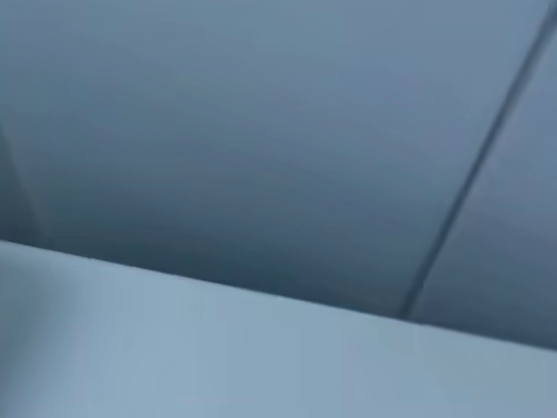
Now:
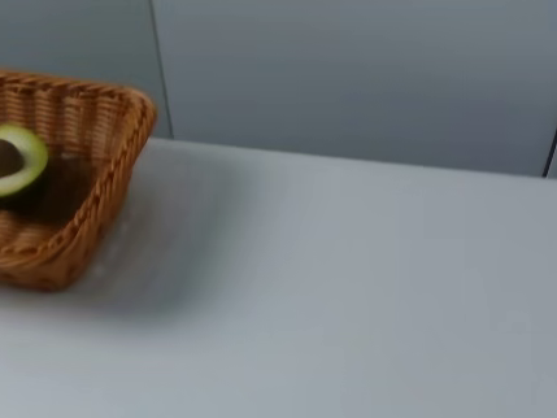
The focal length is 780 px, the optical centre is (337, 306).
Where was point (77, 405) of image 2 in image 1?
out of view
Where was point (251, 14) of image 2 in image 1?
[94, 89]
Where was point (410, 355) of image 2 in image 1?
out of view
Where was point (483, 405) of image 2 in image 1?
out of view
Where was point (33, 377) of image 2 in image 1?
out of view
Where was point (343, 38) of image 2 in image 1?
[207, 126]
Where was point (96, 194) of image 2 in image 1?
out of view
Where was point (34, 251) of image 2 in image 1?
out of view
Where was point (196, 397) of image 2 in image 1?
out of view
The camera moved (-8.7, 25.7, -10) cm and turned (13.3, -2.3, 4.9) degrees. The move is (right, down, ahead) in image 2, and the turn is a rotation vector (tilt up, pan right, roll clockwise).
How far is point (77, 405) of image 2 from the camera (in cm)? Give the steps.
In image 1: out of view, so can't triangulate
Depth by eye ≈ 50.1 cm
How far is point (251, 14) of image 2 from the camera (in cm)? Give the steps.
In image 1: (94, 89)
Lens distortion: small
Corrected for the turn = (94, 89) rotated by (-13.3, 2.3, -4.9) degrees = (126, 296)
Disparity in y = 296 − 14 = 282 px
Pixels from centre = 296 − 306 = -10 px
Depth = (focal length × move down − pixels from centre × move ahead) ÷ disparity = (780 × 25.7 − (-10) × (-10)) ÷ 282 = (20046 − 100) ÷ 282 = 19946 ÷ 282 = 70.7 cm
